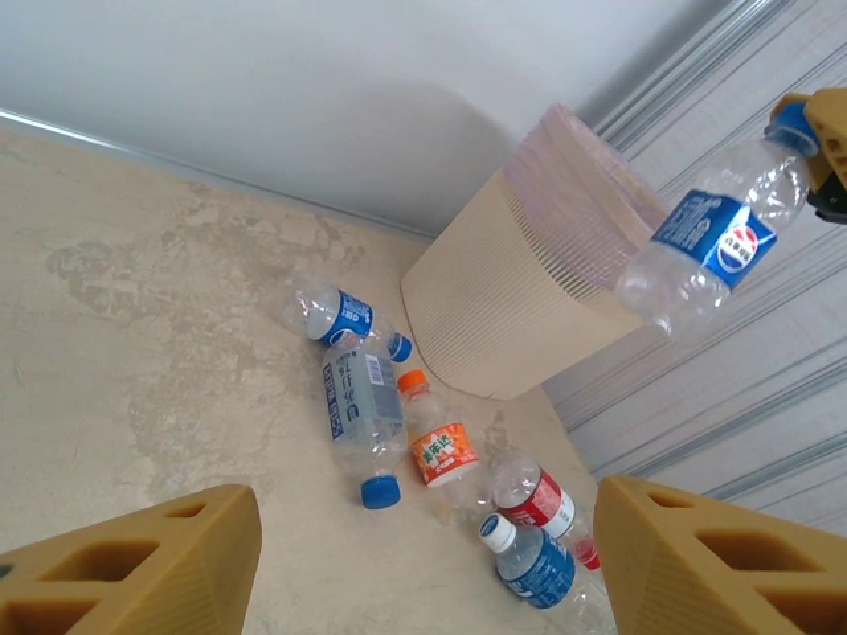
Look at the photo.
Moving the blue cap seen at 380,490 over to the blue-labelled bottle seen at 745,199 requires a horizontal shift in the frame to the right.
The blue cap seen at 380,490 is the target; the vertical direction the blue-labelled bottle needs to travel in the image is down.
